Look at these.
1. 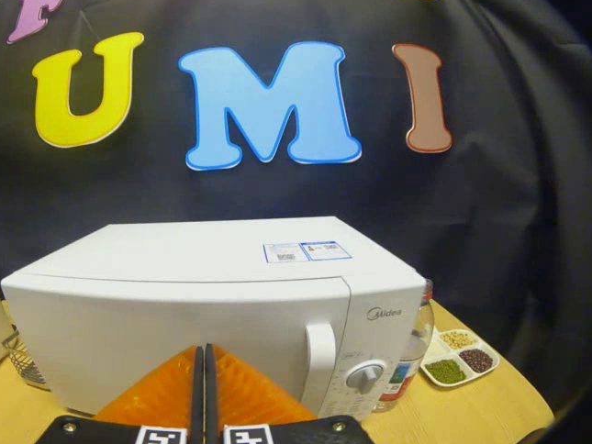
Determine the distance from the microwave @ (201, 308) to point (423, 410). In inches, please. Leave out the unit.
14.1
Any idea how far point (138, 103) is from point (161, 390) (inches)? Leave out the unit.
24.4
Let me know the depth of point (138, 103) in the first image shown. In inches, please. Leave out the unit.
20.2
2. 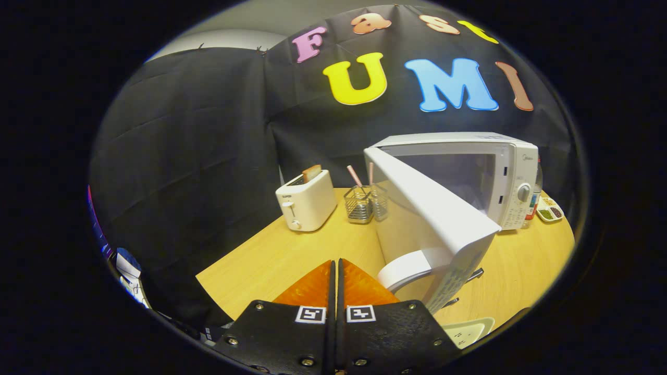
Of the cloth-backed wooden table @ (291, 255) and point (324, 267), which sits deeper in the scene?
cloth-backed wooden table @ (291, 255)
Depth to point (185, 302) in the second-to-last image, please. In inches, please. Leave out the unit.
7.8
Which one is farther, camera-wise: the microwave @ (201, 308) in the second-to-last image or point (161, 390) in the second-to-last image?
microwave @ (201, 308) in the second-to-last image
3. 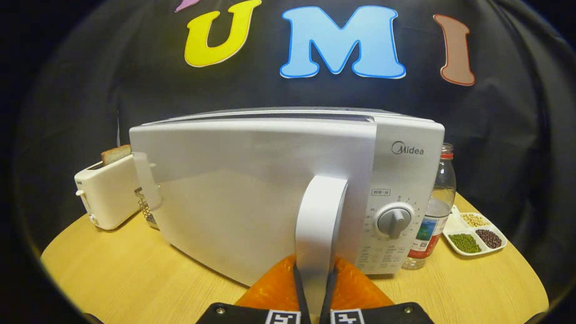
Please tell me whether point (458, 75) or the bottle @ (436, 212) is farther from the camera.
point (458, 75)
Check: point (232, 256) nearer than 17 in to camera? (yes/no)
yes
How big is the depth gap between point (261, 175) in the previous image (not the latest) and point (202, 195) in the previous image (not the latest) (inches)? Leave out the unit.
10.4
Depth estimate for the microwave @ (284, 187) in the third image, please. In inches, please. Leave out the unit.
4.9
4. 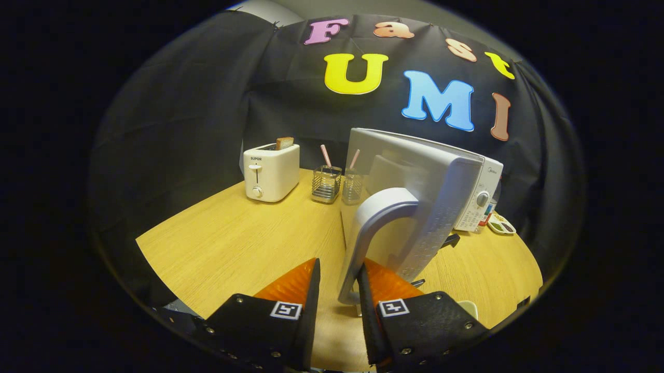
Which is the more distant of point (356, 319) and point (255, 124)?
point (255, 124)
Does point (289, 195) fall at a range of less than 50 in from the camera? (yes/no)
yes
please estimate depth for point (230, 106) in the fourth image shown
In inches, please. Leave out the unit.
24.9
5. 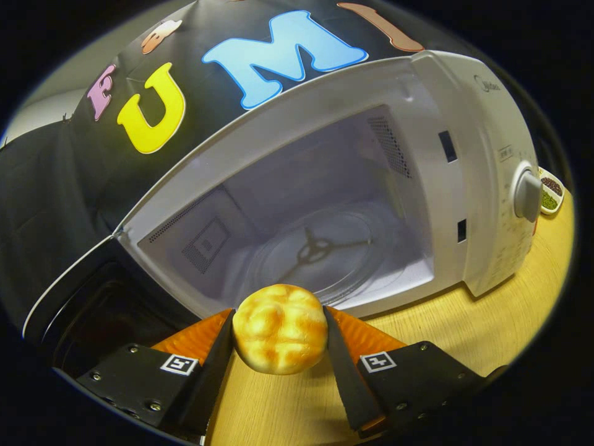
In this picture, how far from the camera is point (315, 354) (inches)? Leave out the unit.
3.7
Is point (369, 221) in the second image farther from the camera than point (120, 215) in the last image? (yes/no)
no
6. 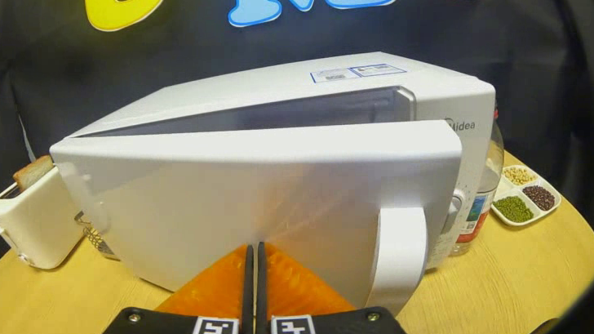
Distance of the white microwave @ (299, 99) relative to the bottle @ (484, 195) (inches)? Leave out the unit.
8.6
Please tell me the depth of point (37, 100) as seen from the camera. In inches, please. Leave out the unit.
19.5
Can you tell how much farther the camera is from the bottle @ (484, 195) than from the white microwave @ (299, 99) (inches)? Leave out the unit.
2.0
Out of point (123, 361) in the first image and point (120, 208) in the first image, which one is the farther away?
point (120, 208) in the first image
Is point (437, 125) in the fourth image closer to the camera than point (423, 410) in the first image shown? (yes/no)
no
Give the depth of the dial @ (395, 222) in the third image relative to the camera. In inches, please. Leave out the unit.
6.6
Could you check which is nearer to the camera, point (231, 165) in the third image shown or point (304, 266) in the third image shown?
point (304, 266) in the third image shown
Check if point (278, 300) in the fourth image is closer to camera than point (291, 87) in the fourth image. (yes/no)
yes
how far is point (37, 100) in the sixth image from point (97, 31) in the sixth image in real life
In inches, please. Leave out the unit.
13.7
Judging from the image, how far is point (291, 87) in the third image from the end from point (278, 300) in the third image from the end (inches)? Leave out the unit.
36.8
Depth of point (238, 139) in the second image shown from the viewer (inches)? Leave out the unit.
28.9
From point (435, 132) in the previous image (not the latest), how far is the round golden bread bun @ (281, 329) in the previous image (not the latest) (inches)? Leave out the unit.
6.3
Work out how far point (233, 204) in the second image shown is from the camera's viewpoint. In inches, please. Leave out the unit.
29.3
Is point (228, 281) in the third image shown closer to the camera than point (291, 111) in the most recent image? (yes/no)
no
